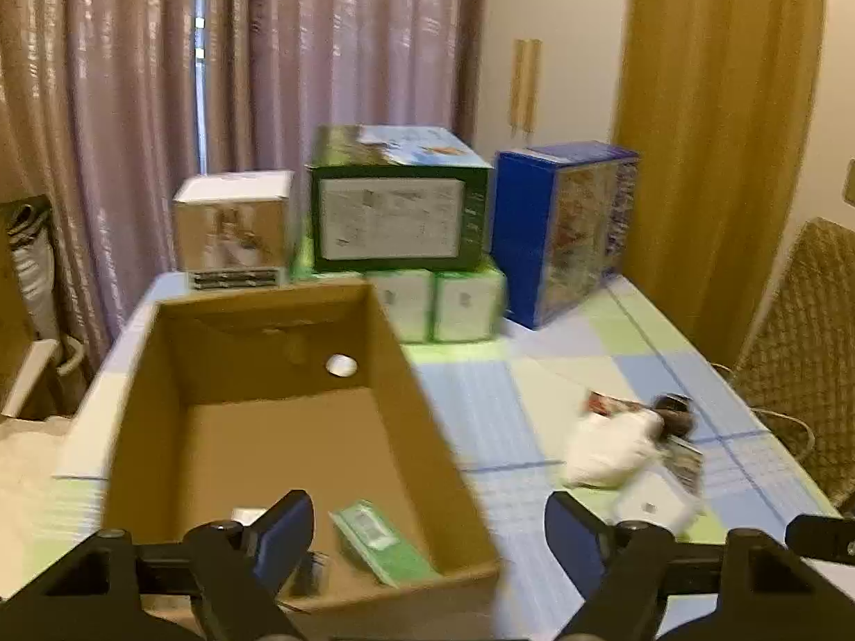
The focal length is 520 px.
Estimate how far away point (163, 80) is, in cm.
118.5
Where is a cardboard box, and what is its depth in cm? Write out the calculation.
Pixel: (396, 198)
Endpoints: (310, 198), (486, 197)
Size in pixels = sqrt((486 - 310)**2 + (198 - 197)**2) = 176 px
Real size ~ 19.3 cm
Depth = focal length * real size / size in pixels = 520 * 19.3 / 176 = 57.0 cm
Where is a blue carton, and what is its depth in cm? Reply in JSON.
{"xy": [566, 198], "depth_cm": 60.9}
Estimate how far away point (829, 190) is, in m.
0.786
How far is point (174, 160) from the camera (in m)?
1.339
